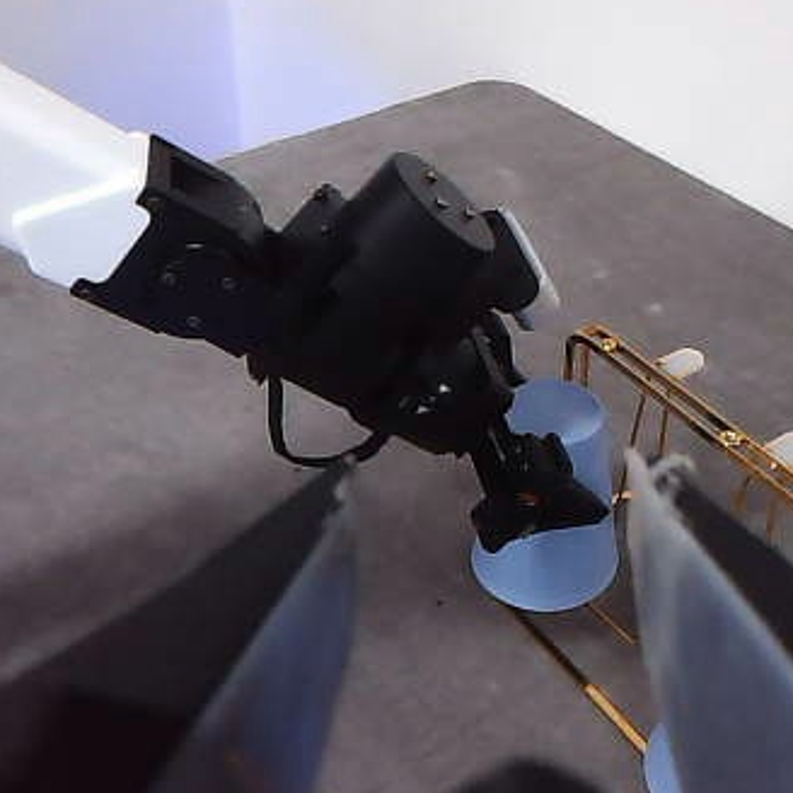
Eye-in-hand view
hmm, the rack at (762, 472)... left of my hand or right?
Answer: right
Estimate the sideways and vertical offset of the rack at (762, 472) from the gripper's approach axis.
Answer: right by 11.7 centimetres / down by 20.1 centimetres
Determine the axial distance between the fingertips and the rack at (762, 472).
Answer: roughly 34.1 centimetres
